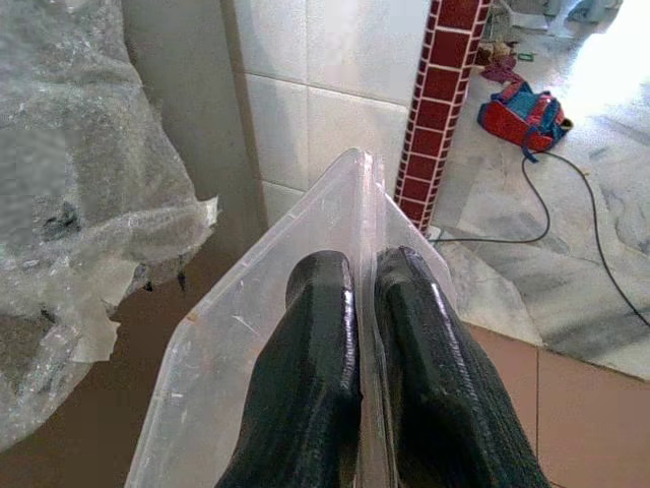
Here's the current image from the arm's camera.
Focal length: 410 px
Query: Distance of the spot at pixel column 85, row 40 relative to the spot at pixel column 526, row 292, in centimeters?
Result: 95.0 centimeters
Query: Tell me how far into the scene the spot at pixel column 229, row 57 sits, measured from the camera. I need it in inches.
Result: 23.5 inches
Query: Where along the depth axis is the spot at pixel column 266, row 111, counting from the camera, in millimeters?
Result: 714 millimeters
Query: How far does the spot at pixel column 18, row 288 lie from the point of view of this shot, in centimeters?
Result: 25.8 centimeters
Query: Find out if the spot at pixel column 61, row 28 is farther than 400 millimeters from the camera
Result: no
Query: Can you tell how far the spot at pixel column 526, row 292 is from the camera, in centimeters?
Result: 95.0 centimeters
